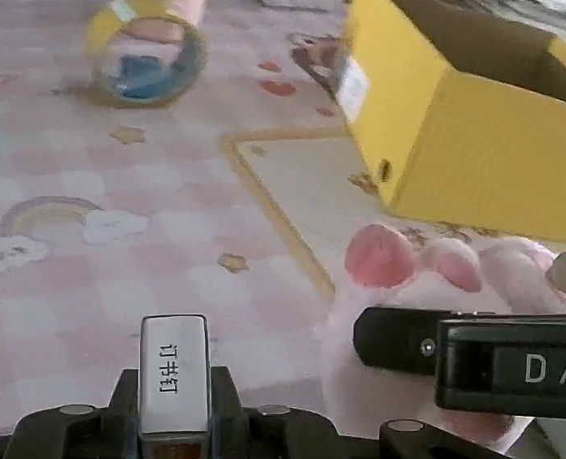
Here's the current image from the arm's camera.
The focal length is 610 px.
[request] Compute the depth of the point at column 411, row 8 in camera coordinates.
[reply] 55.0 cm.
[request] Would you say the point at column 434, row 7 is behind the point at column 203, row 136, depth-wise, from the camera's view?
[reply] Yes.
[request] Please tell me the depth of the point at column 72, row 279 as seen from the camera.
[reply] 30.9 cm.
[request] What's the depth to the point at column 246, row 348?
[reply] 30.7 cm.
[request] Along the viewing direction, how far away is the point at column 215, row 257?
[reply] 35.4 cm.
